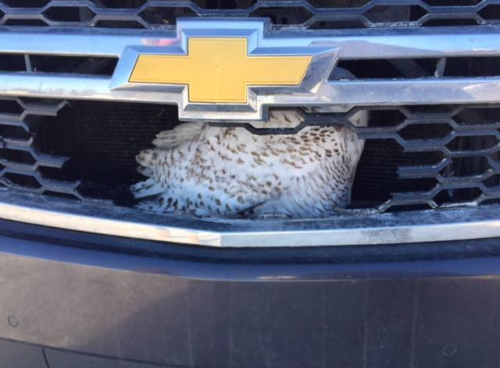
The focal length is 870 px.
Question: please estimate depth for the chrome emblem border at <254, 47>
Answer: About 87.5 centimetres

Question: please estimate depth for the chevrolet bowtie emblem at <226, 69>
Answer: About 87.8 centimetres

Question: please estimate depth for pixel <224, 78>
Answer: About 88.1 centimetres

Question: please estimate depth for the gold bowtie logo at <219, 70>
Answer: About 87.8 centimetres

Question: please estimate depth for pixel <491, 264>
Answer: About 90.4 centimetres

